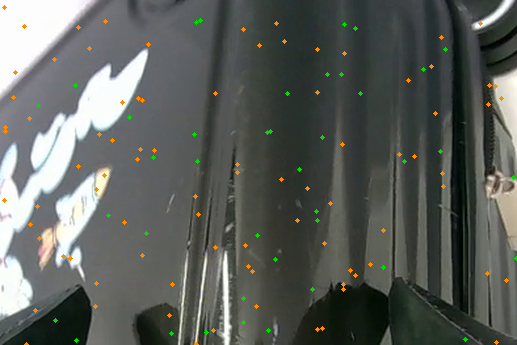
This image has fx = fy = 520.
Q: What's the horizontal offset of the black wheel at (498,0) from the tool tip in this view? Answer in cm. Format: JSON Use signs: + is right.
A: {"right_cm": 14.8}
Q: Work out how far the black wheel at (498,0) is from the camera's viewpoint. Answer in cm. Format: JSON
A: {"estimate_cm": 30.4}
